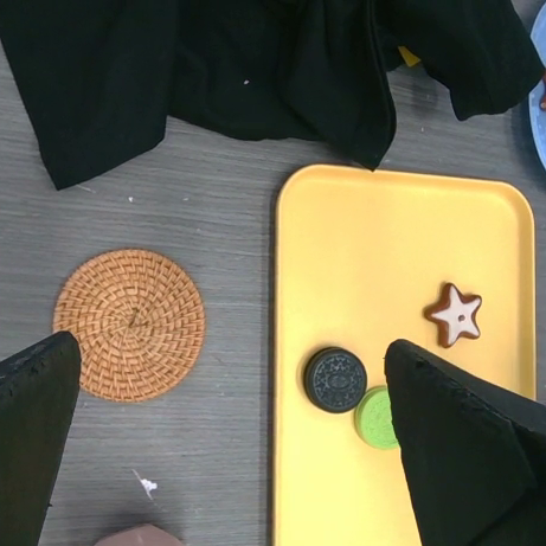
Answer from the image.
Q1. If the arm adds an item to the right end of the row formed by the dark round cookie at (x=333, y=372) and the star cookie at (x=453, y=313), which one does it go next to, the star cookie at (x=453, y=313) or the dark round cookie at (x=333, y=372)?
A1. the star cookie

Q2. If the two objects switched spots, which would shift left in the camera's view, the dark round cookie at (x=333, y=372) or the star cookie at (x=453, y=313)?
A2. the star cookie

